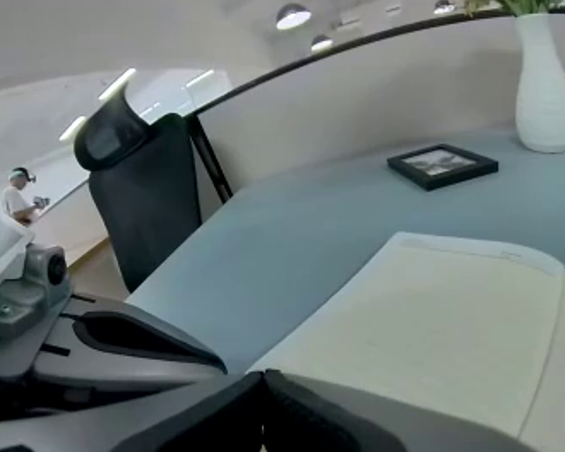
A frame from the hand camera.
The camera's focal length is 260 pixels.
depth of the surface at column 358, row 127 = 58 cm
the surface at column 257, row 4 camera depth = 362 cm
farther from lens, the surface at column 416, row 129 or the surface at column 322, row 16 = the surface at column 322, row 16
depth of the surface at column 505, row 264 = 17 cm
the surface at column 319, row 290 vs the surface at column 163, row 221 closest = the surface at column 319, row 290
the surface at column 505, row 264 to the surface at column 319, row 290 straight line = 15 cm
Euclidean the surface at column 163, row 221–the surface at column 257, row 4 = 474 cm
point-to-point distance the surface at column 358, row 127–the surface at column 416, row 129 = 13 cm
